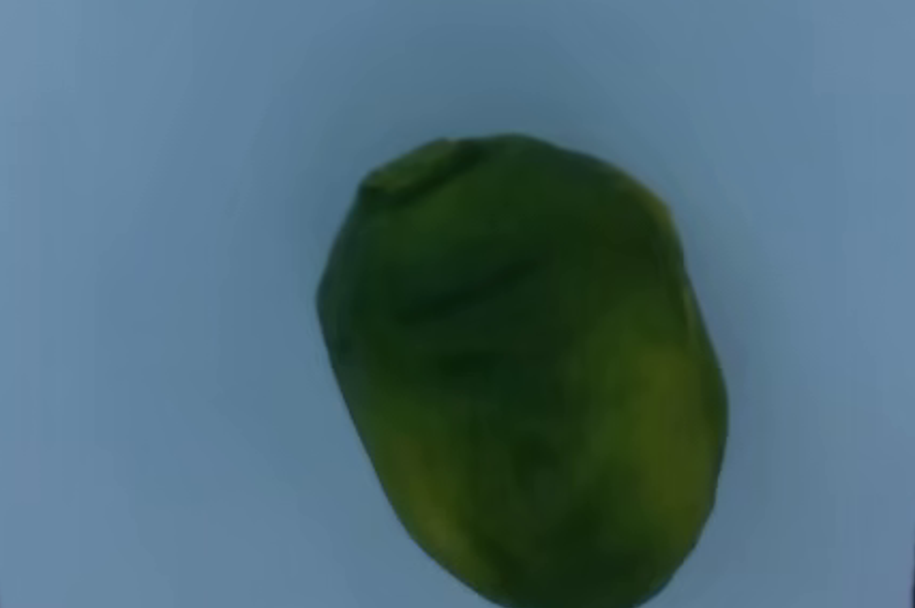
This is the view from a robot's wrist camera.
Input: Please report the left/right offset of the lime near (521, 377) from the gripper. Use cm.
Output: right by 1.3 cm
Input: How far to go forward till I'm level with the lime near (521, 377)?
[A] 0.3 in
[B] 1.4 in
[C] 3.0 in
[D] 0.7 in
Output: [C] 3.0 in
